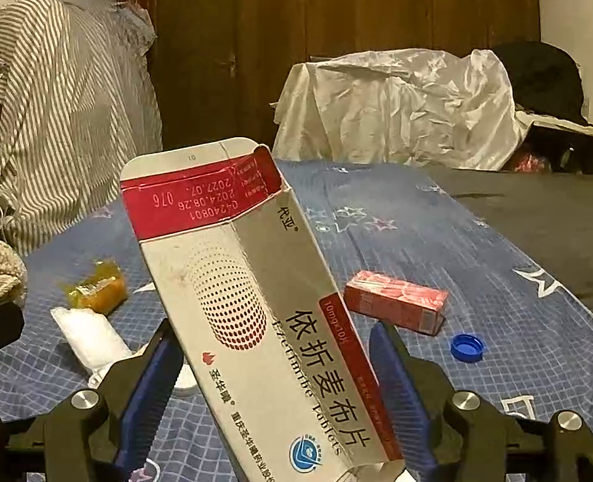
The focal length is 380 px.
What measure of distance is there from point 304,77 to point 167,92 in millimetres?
1441

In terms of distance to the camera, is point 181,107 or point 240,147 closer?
point 240,147

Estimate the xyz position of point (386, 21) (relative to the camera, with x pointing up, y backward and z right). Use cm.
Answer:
(121.0, -181.0, 51.7)

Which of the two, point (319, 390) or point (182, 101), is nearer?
point (319, 390)

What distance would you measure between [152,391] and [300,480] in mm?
49

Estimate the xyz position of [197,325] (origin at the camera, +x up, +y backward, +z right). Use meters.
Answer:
(-0.022, -0.096, -0.026)

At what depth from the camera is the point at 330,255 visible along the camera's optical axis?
617 mm

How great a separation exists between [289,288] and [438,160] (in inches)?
61.18

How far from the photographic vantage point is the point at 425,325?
41.6 centimetres

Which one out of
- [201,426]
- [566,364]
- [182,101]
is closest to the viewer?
[201,426]

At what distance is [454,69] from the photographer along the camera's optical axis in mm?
1598

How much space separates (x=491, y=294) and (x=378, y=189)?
54.9 cm

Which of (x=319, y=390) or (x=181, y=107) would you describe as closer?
(x=319, y=390)

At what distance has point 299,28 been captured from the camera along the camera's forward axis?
1.858 metres

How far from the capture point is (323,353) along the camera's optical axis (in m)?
0.105

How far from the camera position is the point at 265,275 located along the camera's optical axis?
109 mm

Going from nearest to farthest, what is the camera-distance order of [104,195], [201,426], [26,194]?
[201,426]
[26,194]
[104,195]

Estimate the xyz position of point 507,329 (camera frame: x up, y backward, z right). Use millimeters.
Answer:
(-110, -408, 263)

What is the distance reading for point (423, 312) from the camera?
1.363 ft

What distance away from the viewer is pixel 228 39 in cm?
234.2

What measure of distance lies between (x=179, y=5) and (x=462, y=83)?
2.012 meters

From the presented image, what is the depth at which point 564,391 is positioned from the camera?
0.295 m

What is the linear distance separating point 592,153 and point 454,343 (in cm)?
153.8
